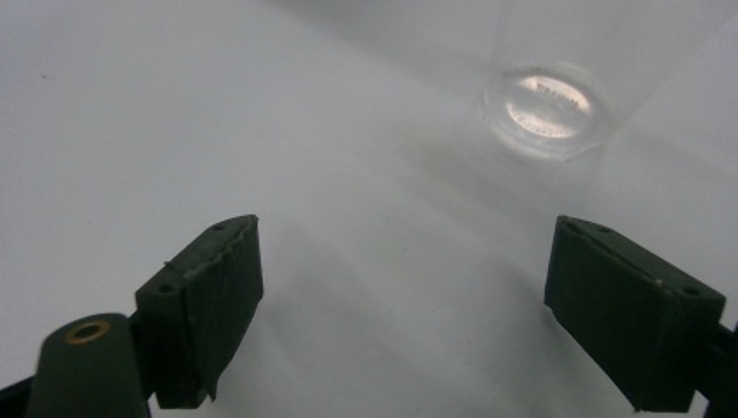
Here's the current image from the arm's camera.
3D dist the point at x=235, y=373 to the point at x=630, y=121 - 15.5 centimetres
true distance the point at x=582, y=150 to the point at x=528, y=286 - 5.1 centimetres
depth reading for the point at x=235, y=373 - 9.7 centimetres
